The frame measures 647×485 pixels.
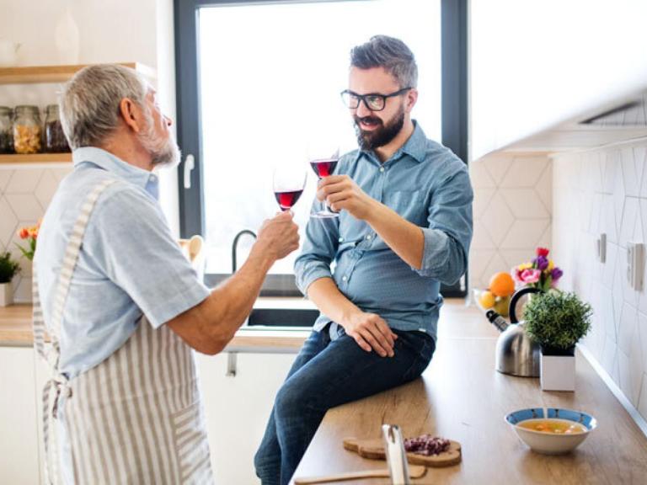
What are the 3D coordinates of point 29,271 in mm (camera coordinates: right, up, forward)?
(-1203, -119, 3430)

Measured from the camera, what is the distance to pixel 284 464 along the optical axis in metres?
1.74

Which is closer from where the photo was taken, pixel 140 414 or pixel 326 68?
pixel 140 414

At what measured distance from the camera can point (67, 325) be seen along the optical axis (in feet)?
5.11

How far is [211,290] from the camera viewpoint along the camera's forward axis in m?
1.62

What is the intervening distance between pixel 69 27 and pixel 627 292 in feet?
7.61

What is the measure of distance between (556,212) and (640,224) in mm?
1334

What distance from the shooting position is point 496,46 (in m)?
1.98

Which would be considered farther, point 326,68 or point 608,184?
point 326,68

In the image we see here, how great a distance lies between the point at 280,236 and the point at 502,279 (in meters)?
1.23

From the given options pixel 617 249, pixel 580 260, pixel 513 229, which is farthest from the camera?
pixel 513 229

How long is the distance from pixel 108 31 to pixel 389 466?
8.70 feet

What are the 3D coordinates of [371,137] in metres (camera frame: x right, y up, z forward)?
(0.12, 0.25, 2.02)

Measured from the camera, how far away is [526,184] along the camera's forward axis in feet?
10.3

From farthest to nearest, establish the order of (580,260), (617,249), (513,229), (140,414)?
(513,229)
(580,260)
(617,249)
(140,414)

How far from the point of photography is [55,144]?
318 centimetres

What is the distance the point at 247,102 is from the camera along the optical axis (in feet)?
11.3

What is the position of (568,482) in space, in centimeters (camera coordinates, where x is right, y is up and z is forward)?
(38, -38, 131)

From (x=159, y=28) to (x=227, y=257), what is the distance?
0.96 meters

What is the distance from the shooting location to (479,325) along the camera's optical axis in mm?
2730

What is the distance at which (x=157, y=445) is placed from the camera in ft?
5.35

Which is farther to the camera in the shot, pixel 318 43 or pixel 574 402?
pixel 318 43

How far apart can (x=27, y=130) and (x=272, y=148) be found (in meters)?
0.95
